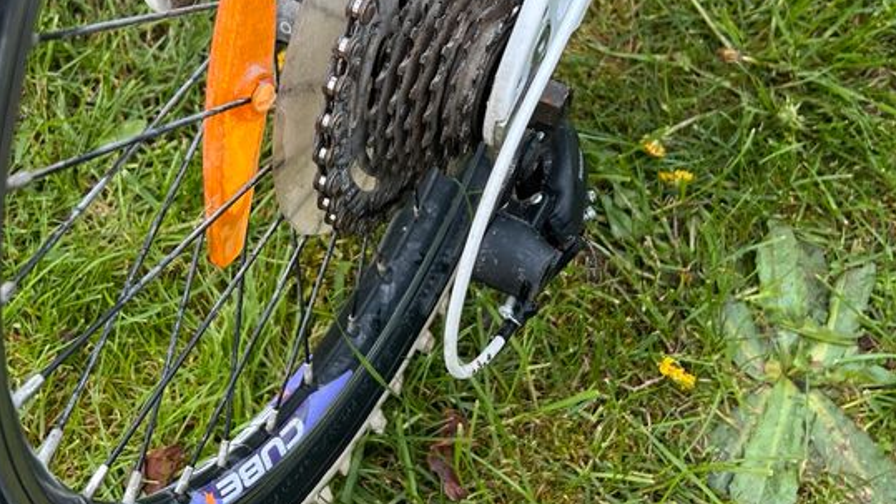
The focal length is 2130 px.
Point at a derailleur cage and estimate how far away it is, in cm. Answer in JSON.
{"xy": [536, 213], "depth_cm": 83.1}
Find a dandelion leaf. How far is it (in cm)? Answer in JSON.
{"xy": [863, 476], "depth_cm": 88.4}
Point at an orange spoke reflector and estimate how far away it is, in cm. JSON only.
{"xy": [241, 70], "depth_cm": 69.4}
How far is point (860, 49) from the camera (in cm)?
96.2
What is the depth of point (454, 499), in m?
0.873
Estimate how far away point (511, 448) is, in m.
0.882
